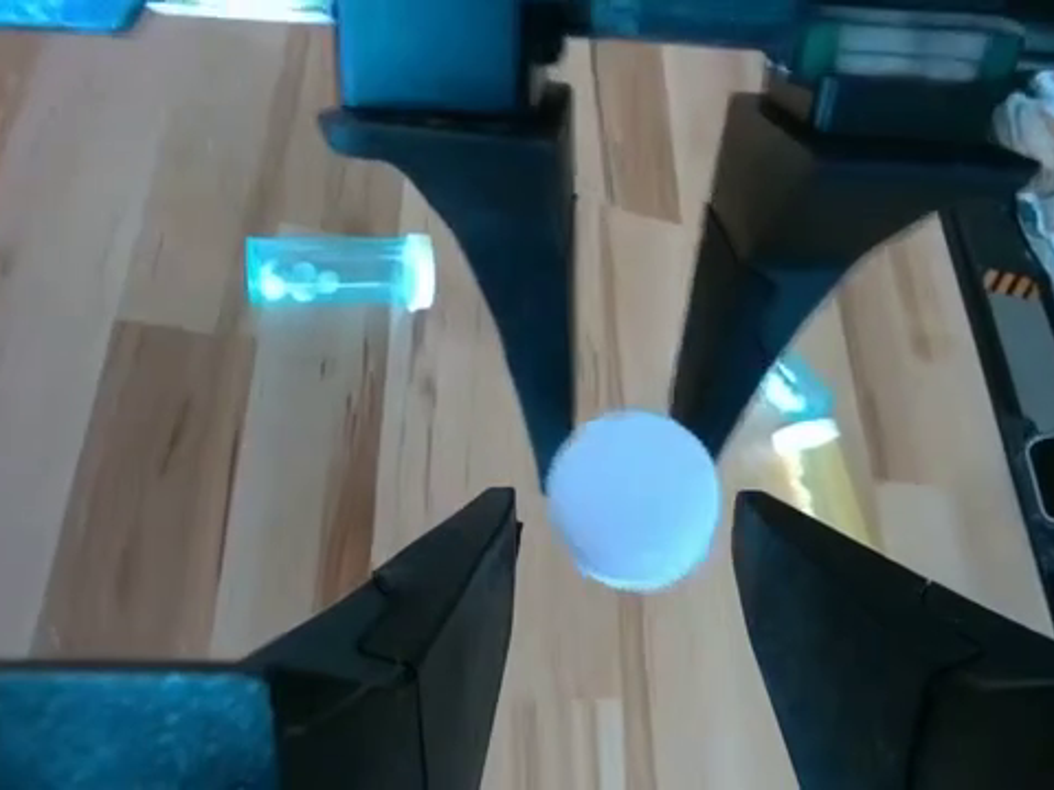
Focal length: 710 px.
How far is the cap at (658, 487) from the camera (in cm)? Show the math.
Real size: about 2.4 cm
Edges: (563, 538), (713, 459)
Size in pixels = sqrt((713 - 563)^2 + (538 - 459)^2) = 170 px
Depth = focal length * real size / size in pixels = 710 * 2.4 / 170 = 10.0 cm
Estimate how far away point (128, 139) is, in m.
0.257
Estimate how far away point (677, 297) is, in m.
0.326
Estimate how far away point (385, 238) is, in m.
0.265
